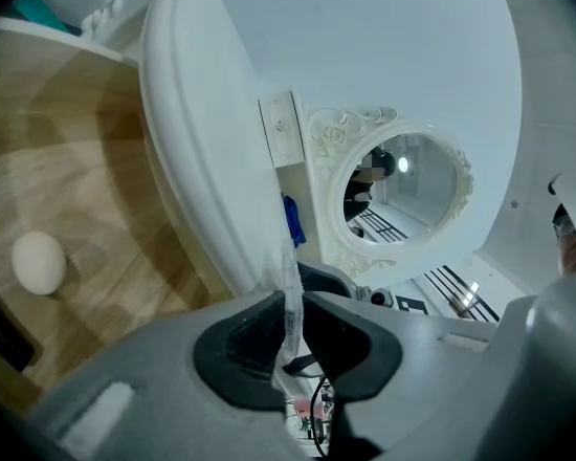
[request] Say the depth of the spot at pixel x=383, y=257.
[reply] Approximately 24.1 inches.
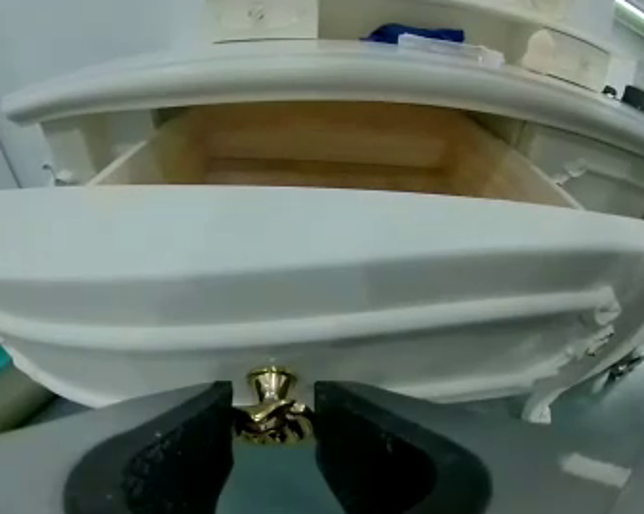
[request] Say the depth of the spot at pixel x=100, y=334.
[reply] Approximately 3.2 inches.
